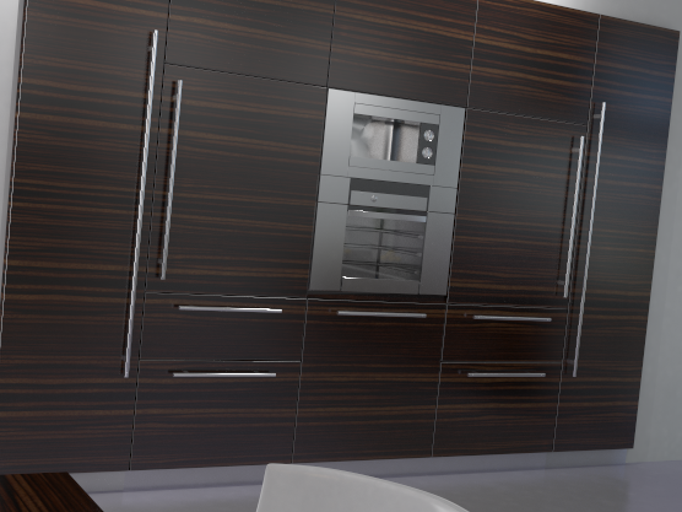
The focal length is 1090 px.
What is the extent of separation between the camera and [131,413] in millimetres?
4817

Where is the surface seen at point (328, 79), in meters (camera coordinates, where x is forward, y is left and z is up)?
(5.11, 0.06, 0.83)

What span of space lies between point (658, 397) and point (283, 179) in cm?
280

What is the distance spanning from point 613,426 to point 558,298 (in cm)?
88

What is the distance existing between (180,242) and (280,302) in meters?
0.57

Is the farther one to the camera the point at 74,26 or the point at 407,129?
the point at 407,129

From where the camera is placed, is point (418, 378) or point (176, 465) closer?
point (176, 465)

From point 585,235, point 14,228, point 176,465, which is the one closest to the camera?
point 14,228

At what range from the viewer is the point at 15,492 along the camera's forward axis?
2.16 m

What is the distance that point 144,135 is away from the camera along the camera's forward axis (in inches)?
186

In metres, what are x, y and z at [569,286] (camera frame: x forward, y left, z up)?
(5.93, -1.25, -0.17)

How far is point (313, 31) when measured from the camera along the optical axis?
16.5 ft

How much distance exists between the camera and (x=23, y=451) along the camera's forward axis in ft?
15.1

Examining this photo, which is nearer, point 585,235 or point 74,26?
point 74,26

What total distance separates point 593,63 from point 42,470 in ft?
11.4

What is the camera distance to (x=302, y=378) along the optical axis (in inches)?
205

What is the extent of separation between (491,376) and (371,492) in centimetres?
335

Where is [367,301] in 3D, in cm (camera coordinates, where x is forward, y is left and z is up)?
(533, -13, -22)

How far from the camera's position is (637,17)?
6.04m

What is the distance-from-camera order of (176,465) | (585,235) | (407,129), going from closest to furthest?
(176,465)
(407,129)
(585,235)

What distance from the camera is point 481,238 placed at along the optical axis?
5.62m

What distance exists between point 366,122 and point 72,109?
5.19 ft

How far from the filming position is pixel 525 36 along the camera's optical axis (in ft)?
18.4
